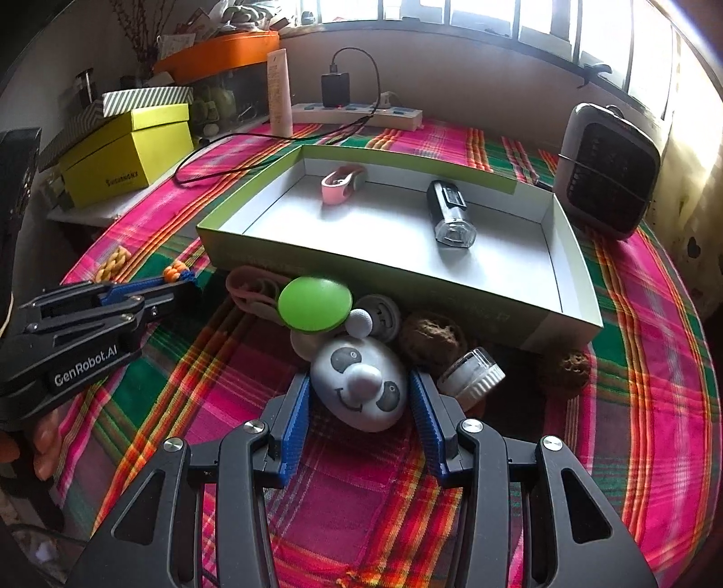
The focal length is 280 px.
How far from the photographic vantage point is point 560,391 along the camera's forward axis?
104 mm

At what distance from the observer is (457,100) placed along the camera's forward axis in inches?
16.68

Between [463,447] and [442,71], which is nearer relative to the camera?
[463,447]

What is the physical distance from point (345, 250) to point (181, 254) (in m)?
0.135

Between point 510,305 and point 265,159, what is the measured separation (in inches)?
12.66

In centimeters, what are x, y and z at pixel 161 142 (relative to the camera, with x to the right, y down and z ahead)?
(-31.0, -25.2, 29.9)

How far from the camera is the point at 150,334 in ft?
0.470

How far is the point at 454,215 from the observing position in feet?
0.570

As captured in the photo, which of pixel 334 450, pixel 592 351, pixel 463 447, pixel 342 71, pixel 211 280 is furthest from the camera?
pixel 342 71

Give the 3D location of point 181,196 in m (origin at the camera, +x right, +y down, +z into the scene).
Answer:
(-0.207, -0.124, 0.259)

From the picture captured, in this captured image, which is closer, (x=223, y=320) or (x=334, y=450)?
(x=334, y=450)

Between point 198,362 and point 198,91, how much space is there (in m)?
0.577

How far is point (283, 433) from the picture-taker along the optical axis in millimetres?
76

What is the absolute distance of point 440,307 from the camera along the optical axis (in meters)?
0.129

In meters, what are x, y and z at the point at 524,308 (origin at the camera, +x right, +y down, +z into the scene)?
(0.074, 0.002, 0.109)

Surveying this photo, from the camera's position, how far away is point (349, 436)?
111mm

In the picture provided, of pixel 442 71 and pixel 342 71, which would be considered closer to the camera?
pixel 442 71

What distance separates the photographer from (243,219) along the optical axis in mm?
194

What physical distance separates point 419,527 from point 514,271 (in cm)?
16.5

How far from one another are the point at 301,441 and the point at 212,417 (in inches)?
2.29

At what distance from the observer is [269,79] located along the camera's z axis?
290 mm

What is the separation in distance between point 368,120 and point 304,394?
430 millimetres

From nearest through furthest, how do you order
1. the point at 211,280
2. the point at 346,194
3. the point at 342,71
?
the point at 211,280 < the point at 346,194 < the point at 342,71
